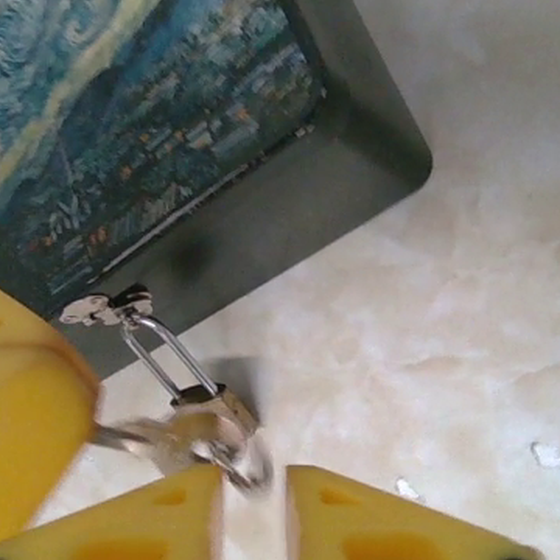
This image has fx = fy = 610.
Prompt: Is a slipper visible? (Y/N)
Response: N.

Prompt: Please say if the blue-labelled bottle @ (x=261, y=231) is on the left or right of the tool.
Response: Not visible.

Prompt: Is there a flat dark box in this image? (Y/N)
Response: Y.

